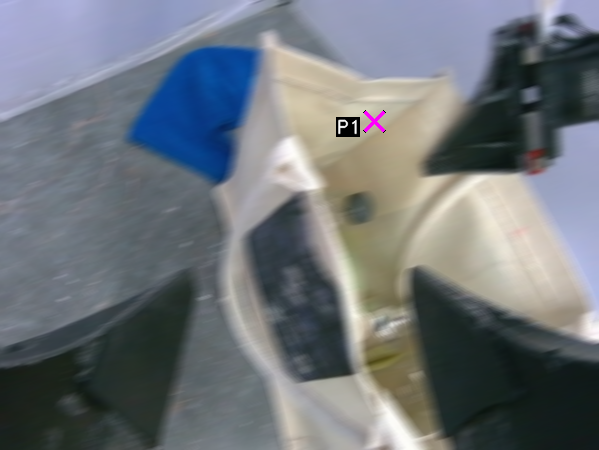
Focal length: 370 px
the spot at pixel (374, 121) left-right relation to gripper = right
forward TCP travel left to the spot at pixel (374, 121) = 223 millimeters
